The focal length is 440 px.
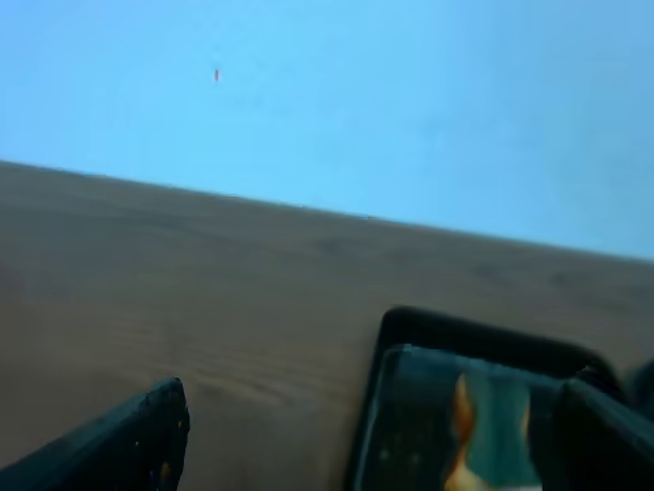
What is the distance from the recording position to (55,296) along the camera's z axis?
40.2 cm

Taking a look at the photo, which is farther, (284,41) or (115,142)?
(115,142)

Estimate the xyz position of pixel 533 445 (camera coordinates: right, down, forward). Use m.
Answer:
(0.147, 0.142, 0.299)

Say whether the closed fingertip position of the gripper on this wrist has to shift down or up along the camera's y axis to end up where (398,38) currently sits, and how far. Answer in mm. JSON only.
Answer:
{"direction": "up", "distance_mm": 274}

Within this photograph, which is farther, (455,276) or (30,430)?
(455,276)

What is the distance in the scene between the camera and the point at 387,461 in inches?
11.12

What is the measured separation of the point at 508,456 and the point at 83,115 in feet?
2.038

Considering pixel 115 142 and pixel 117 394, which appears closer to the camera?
pixel 117 394

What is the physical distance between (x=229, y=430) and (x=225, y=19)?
17.65 inches

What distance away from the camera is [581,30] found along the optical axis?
18.80 inches

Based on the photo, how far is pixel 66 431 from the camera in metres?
0.287

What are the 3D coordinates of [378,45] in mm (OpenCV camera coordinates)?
(61, -234, 514)

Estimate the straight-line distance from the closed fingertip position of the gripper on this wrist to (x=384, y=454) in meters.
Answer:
0.220

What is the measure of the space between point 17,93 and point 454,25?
552mm

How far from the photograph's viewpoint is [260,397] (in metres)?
0.324

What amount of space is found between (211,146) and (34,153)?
24.7 cm

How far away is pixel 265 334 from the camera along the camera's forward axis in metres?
0.385

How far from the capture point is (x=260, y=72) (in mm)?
546

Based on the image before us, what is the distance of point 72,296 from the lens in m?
0.404

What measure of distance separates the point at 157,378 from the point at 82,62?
438 mm

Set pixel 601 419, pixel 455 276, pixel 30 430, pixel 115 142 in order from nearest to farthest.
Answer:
1. pixel 601 419
2. pixel 30 430
3. pixel 455 276
4. pixel 115 142

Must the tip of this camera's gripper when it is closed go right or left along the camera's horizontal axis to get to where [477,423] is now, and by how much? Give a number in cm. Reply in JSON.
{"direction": "right", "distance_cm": 8.9}

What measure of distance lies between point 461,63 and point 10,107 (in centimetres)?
57.6

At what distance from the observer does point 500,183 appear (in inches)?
22.54

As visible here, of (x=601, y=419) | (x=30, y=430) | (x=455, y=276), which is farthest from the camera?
(x=455, y=276)

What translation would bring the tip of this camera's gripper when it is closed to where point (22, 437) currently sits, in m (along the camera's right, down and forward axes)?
(-0.190, 0.081, 0.187)

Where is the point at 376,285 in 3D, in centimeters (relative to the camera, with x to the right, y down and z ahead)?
(5.4, 4.3, 47.3)
